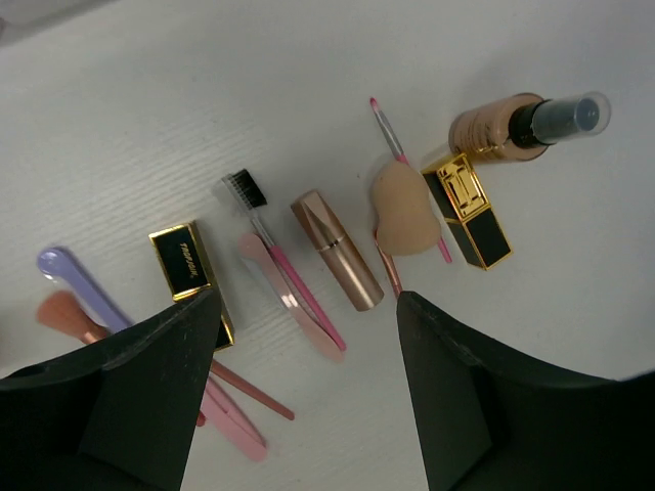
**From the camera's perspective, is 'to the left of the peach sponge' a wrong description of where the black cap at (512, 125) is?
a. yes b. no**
a

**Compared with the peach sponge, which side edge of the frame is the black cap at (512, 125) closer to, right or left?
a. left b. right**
b

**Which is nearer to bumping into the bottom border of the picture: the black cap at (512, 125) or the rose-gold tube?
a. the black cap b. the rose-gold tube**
b

